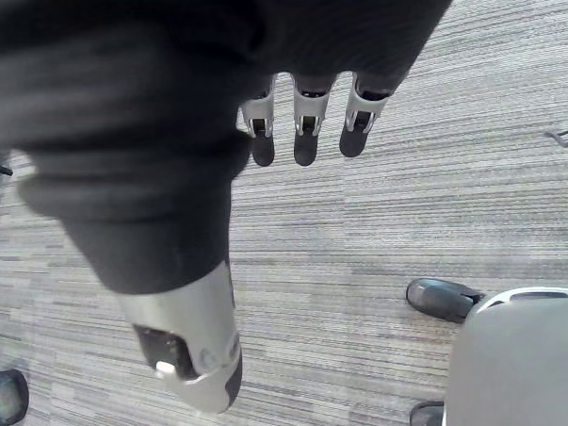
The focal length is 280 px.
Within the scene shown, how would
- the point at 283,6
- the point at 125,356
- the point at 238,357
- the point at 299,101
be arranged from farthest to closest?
the point at 125,356
the point at 299,101
the point at 238,357
the point at 283,6

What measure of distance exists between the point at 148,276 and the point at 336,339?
595 mm

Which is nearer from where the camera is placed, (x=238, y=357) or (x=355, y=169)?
(x=238, y=357)

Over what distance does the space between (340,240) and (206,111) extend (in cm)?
59.0

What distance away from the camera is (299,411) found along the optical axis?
57.9 centimetres

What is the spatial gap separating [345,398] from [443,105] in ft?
2.06

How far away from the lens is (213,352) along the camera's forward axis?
7.3 centimetres

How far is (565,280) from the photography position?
0.48m

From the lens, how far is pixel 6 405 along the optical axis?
0.84m

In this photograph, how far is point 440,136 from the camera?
594mm

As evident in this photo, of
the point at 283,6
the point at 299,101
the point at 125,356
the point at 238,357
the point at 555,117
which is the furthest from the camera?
the point at 125,356

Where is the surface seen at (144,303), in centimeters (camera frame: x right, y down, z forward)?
(-3.1, 2.0, 6.2)

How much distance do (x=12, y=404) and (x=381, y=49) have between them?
138.2 cm

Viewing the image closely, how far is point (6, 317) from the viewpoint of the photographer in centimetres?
110.0

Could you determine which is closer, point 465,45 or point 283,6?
point 283,6

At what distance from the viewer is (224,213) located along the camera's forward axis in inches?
2.61

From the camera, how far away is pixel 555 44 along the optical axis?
0.56 meters

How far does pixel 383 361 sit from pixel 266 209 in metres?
0.41

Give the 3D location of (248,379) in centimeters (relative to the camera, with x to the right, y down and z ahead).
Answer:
(-8.3, 38.5, 63.9)

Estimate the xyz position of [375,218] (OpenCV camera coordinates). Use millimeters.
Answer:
(191, 11, 602)

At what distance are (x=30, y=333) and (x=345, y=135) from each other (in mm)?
1387

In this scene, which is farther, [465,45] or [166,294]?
[465,45]

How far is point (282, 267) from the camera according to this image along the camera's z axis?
2.160ft
